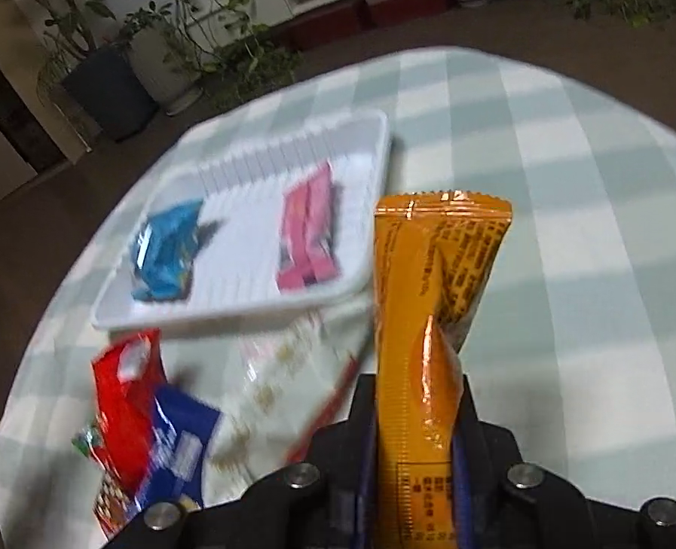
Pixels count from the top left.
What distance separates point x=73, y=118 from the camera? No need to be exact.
2593 mm

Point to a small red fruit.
No small red fruit in view, so I can't say.

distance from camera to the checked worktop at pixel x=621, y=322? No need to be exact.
203 mm

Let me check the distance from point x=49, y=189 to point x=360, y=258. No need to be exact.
3209 mm

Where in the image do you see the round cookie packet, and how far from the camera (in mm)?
I can't see the round cookie packet here.

